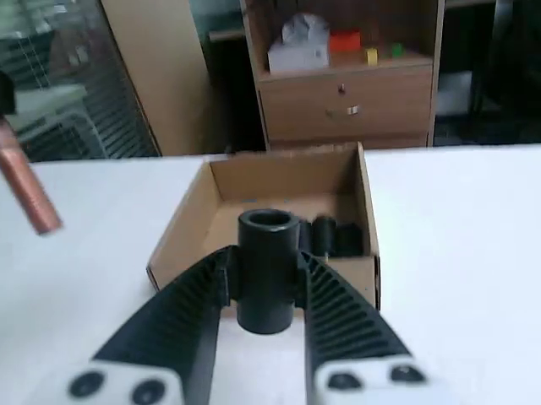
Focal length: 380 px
the sleeve depth - 12.3 centimeters
grip width for the sleeve - 1.9 centimeters
the sleeve actual length - 4.3 centimeters
